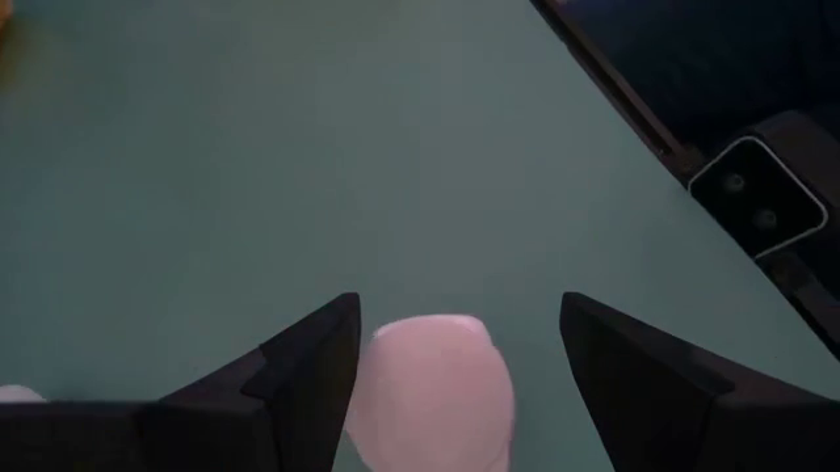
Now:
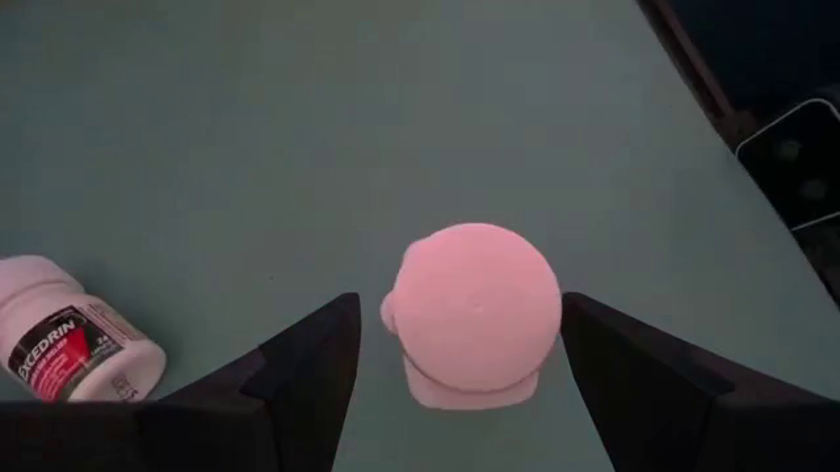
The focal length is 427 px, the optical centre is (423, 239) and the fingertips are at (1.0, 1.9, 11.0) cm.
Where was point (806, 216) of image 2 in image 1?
[765, 244]
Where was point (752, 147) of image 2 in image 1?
[702, 182]
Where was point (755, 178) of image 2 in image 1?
[709, 211]
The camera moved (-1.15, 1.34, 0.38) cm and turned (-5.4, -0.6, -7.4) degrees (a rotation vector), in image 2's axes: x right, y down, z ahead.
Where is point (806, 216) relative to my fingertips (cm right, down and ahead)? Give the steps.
Same point in image 1: (765, 244)
Lens distortion: small
With the camera's turn undone = (765, 244) rotated by (5.4, 0.6, 7.4) degrees = (771, 248)
Shift in x = 771 - 806 = -35 px
Pixels from centre = 771 - 423 = 348 px
Depth = (focal length * move right - pixels from centre * move ahead) / shift = (427 * (-1.15) - 348 * 0.38) / (-35) = (-491.05 - 132.24) / (-35) = -623.29 / (-35) = 17.8 cm
Right of the camera ≈ 16.2 cm
Down from the camera ≈ -1.0 cm
Offset = (right, down, depth) - fingertips = (16.2, -1.0, 17.8) - (1.0, 1.9, 11.0) = (15.2, -2.9, 6.8) cm
Between the fingers? no
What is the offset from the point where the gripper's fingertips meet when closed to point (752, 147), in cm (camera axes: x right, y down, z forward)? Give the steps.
Same point in image 1: (702, 182)
Lens distortion: small
With the camera's turn undone = (702, 182) rotated by (5.4, 0.6, 7.4) degrees = (720, 178)
Shift in x = 720 - 752 = -32 px
Pixels from centre = 720 - 423 = 297 px
Depth = (focal length * move right - pixels from centre * move ahead) / shift = (427 * (-1.15) - 297 * 0.38) / (-32) = (-491.05 - 112.86) / (-32) = -603.91 / (-32) = 18.9 cm
Right of the camera ≈ 14.8 cm
Down from the camera ≈ -4.2 cm
Offset = (right, down, depth) - fingertips = (14.8, -4.2, 18.9) - (1.0, 1.9, 11.0) = (13.8, -6.1, 7.9) cm
Between the fingers? no
